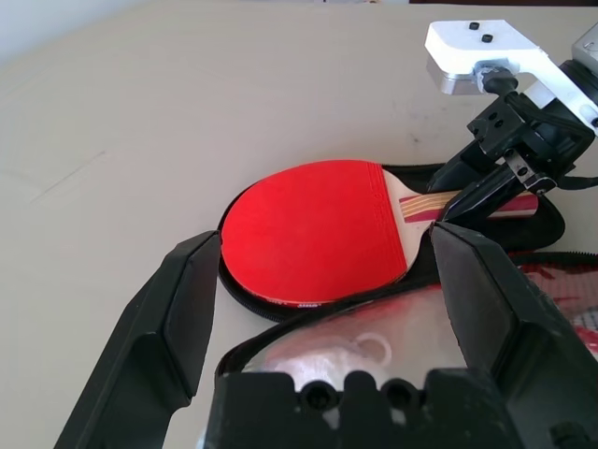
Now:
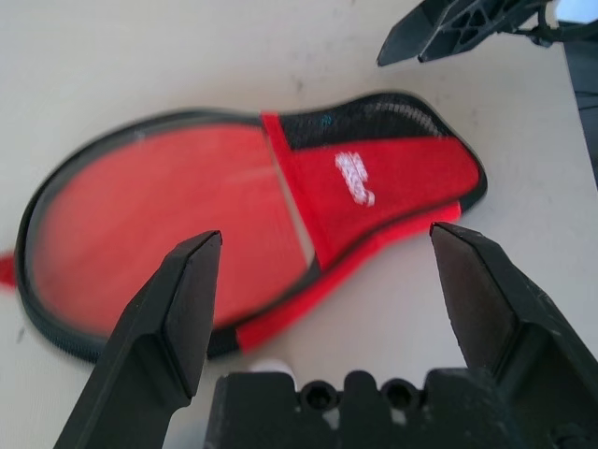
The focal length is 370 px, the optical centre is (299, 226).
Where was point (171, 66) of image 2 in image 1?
[315, 123]
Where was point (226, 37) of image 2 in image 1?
[359, 102]
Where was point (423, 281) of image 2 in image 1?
hidden
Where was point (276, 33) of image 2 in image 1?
[399, 98]
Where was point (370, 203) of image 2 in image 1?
hidden
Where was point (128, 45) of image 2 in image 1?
[285, 107]
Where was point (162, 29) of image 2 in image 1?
[310, 95]
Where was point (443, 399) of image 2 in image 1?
on the gripper
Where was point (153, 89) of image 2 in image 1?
[301, 139]
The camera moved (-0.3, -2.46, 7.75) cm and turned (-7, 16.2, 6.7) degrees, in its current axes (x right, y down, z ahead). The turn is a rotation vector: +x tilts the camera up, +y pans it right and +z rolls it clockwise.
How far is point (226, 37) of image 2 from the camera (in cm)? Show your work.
Match in image 1: (359, 102)
Lens distortion: small
Corrected for the turn = (359, 102) rotated by (7, -16.2, -6.7) degrees = (236, 49)
Shift in y = 49 − 37 = 12 px
Pixels from centre = 49 − 226 = -177 px
Depth = (focal length × move down − pixels from centre × move ahead) / shift = (370 × (-2.46) − (-177) × 7.75) / 12 = (-910.2 − (-1371.75)) / 12 = 461.55 / 12 = 38.5 cm
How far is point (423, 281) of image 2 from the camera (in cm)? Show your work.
Match in image 1: hidden, so can't triangulate
Estimated depth ≈ 21.4 cm
